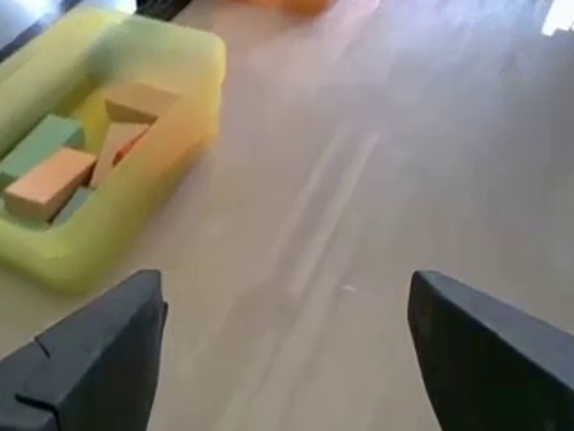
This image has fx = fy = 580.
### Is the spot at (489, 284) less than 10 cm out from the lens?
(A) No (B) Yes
A

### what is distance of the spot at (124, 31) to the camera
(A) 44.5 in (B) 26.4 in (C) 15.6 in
C

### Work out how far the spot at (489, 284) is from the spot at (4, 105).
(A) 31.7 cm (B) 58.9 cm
A

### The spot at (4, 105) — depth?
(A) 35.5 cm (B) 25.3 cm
A

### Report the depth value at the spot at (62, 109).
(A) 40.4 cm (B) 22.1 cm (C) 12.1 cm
A

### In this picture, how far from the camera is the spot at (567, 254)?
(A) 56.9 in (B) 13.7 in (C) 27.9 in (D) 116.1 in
B

